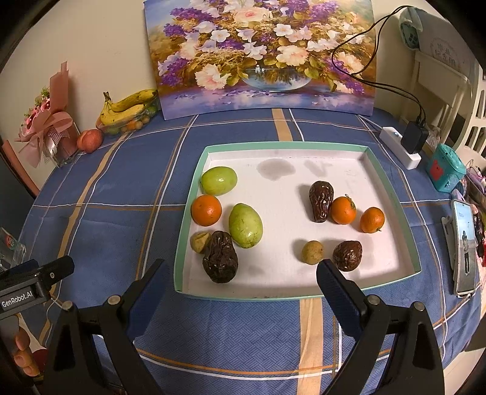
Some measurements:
Hey, which is nearer the camera, the large wrinkled dark fruit at <220, 260> or the flower painting at <261, 51>?
A) the flower painting
B) the large wrinkled dark fruit
Answer: B
I'm curious how wide the large wrinkled dark fruit at <220, 260> is.
A) 0.063 meters
B) 0.036 meters
Answer: B
Guess how far the small tan fruit at <200, 241> is from the lens.
A) 0.351 meters
B) 0.204 meters
Answer: B
